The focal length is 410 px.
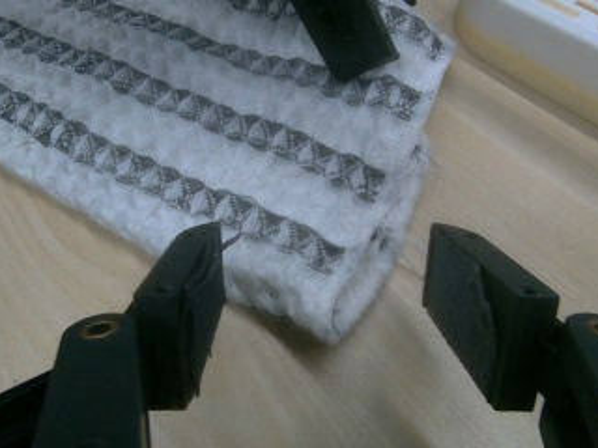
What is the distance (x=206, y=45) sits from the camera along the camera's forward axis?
17.0cm

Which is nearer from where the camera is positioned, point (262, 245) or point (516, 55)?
point (262, 245)

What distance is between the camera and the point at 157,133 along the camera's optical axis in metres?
0.146

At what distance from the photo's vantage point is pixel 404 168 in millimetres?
137

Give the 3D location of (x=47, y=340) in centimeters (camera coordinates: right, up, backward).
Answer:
(-7.3, -3.4, -11.5)

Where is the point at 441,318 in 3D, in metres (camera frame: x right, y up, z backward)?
(0.032, -0.021, -0.093)

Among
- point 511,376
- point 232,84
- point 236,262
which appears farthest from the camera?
point 232,84

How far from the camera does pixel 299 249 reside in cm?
11.7

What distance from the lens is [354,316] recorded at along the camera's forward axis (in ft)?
0.369

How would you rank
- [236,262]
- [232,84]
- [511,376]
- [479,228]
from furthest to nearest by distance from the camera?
[232,84]
[479,228]
[236,262]
[511,376]

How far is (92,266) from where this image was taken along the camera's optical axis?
0.126 m

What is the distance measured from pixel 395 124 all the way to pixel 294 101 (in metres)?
0.037

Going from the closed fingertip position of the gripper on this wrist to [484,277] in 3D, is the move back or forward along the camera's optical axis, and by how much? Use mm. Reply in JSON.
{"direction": "back", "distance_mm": 36}

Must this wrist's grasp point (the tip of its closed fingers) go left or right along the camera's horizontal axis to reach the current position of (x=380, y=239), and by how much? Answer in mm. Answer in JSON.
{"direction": "right", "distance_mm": 20}

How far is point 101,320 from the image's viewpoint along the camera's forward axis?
0.205ft

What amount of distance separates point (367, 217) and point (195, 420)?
0.076 meters

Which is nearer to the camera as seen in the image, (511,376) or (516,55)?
(511,376)

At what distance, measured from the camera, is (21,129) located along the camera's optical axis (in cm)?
14.7

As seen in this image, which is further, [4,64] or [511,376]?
[4,64]

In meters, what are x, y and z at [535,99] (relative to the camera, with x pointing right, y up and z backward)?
(0.096, 0.050, -0.166)

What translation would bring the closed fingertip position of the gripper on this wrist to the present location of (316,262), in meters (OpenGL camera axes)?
(-0.001, -0.004, -0.002)

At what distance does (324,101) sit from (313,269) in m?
0.066

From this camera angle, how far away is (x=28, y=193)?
0.458 feet

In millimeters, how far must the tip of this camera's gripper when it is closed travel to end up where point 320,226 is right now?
12

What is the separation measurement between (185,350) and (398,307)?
7.4cm

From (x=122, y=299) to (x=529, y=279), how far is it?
4.20 inches

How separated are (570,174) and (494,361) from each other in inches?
4.17
